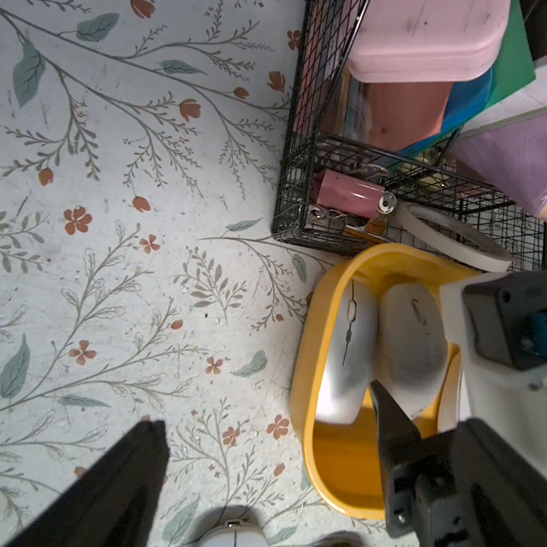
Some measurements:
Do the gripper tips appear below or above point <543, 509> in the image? above
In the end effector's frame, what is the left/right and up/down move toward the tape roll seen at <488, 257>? 12.9cm to the right / 3.1cm down
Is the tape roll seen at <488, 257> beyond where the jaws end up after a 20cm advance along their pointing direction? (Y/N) N
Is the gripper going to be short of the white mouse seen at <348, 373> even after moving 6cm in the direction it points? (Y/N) Y
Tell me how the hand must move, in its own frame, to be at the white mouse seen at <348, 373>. 3.2cm to the right / 11.0cm down / 12.5cm forward
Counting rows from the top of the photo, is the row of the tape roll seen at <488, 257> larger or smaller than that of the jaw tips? smaller
